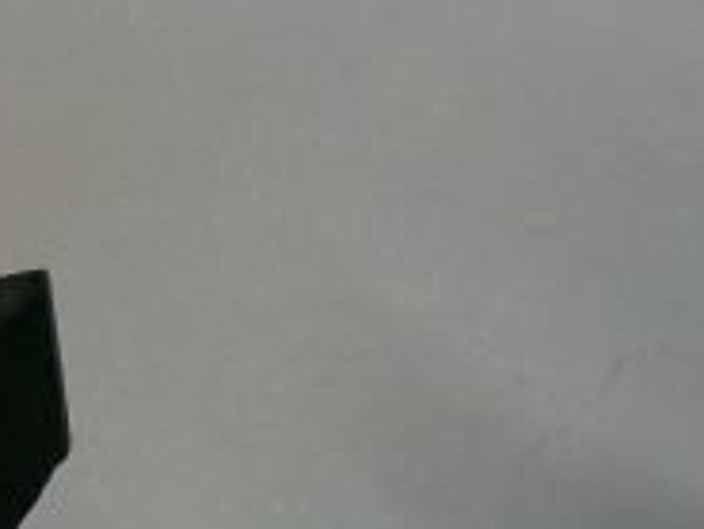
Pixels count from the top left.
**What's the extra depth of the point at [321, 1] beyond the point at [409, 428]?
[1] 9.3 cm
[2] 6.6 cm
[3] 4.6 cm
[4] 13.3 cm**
1

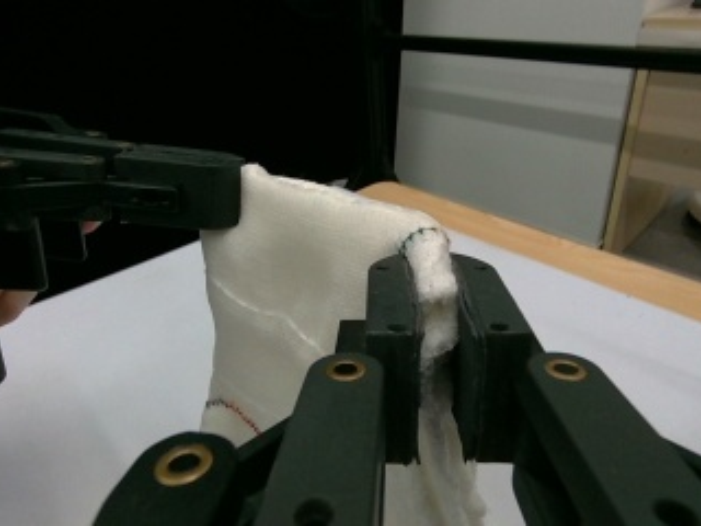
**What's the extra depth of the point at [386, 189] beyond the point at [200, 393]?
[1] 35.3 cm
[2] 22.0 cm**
1

